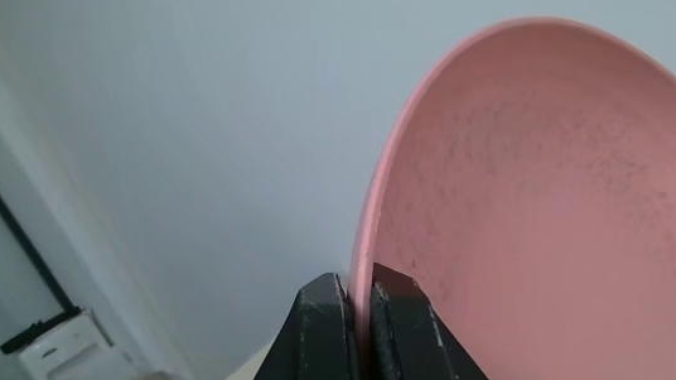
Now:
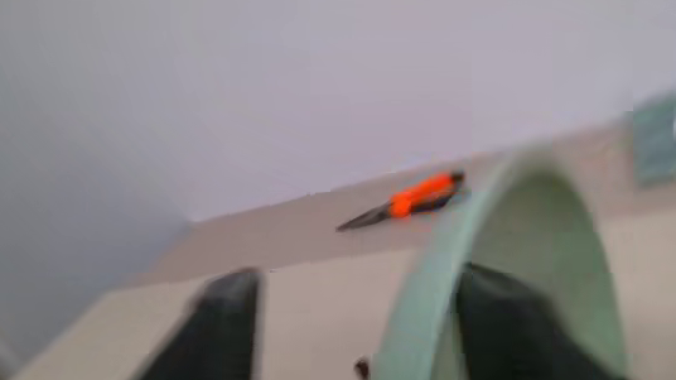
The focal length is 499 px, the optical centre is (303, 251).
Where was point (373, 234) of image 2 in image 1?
hidden
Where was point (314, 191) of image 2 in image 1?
hidden
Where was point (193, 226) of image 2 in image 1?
hidden
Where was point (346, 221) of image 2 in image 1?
hidden
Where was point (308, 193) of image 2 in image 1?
hidden
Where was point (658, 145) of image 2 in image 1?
out of view
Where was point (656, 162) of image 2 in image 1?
out of view
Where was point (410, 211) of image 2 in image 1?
hidden
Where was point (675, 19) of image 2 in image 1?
out of view
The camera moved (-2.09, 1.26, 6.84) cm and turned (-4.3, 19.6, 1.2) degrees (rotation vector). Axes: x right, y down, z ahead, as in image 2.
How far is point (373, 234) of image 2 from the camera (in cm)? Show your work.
Same point in image 1: hidden, so can't triangulate
Depth by eye ≈ 54.5 cm
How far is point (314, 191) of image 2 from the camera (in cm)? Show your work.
Same point in image 1: hidden, so can't triangulate
Depth by eye ≈ 72.7 cm
